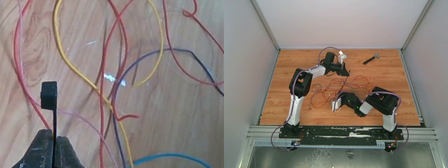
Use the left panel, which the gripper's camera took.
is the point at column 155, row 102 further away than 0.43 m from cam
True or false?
false
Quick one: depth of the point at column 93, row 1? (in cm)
27.3
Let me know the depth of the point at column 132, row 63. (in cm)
29.1
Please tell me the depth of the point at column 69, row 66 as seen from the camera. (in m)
0.241
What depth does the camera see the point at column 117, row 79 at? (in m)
0.274
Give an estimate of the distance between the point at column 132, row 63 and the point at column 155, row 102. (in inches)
1.6
